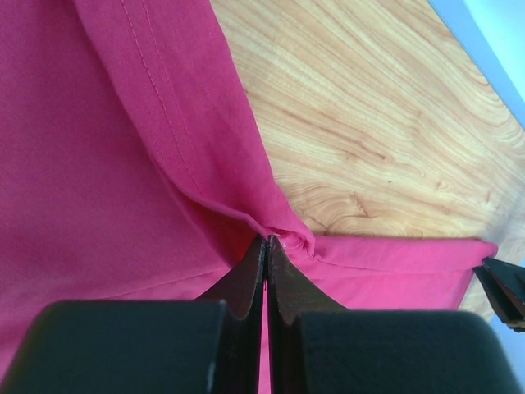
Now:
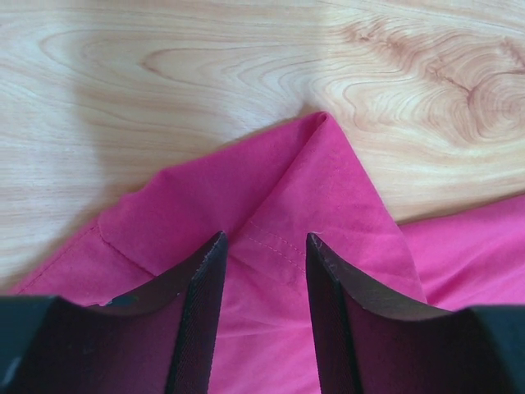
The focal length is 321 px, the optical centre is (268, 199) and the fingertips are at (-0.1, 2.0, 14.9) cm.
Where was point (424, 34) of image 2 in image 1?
[296, 183]
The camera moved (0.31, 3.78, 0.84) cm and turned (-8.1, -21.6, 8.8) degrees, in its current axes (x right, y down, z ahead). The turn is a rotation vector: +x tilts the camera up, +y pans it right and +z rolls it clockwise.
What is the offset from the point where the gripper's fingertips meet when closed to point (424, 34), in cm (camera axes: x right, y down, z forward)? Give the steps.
In image 1: (296, 183)
Lens distortion: small
Corrected for the turn = (296, 183) rotated by (8.1, 21.6, -8.8) degrees = (423, 117)
Parallax in y = 117 - 34 = 83 px
Pixels from centre = 117 - 199 = -82 px
Depth = (focal length * move down - pixels from centre * move ahead) / parallax = (321 * 3.78 - (-82) * 0.84) / 83 = (1213.38 - (-68.88)) / 83 = 1282.26 / 83 = 15.4 cm
Right of the camera = (x - centre x) * depth / focal length = (424 - 268) * 15.4 / 321 = 7.5 cm
Down from the camera = (y - centre y) * depth / focal length = (34 - 199) * 15.4 / 321 = -7.9 cm
Offset = (right, down, depth) - fingertips = (7.5, -7.9, 15.4) - (-0.1, 2.0, 14.9) = (7.6, -9.9, 0.5) cm
Between the fingers? no
